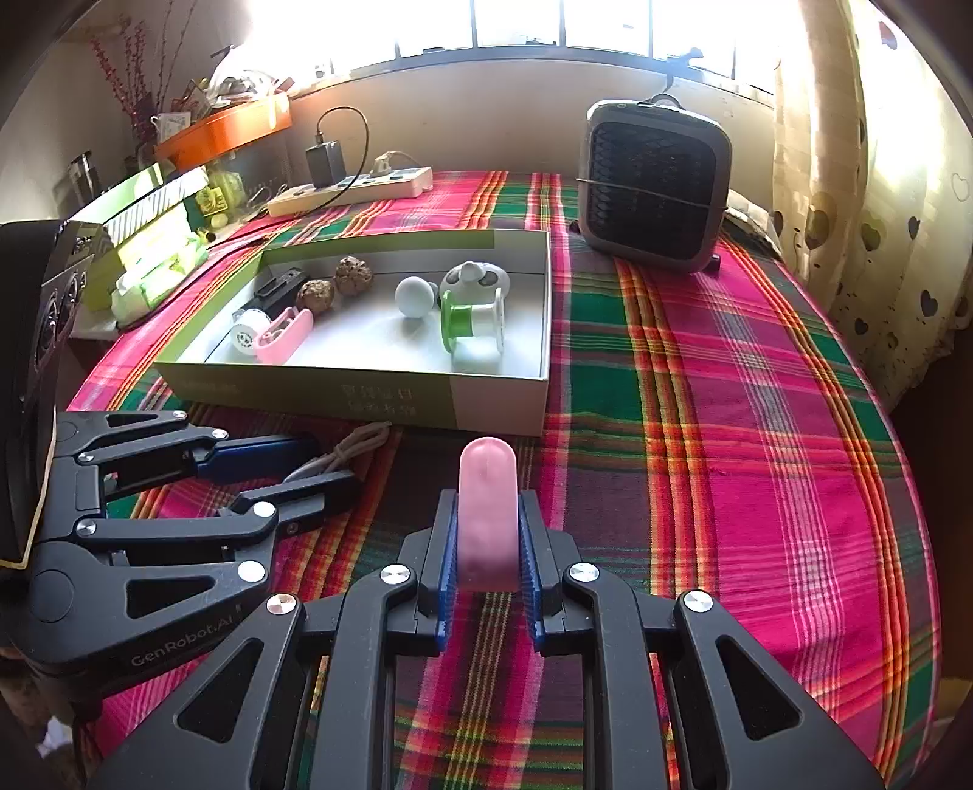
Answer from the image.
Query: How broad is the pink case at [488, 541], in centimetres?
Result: Looks like 1.7 cm.
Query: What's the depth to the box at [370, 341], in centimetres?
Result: About 21.6 cm from the camera.
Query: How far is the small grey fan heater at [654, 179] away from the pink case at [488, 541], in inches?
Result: Close to 10.2 in.
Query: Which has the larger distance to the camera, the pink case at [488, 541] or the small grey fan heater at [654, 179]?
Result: It's the small grey fan heater.
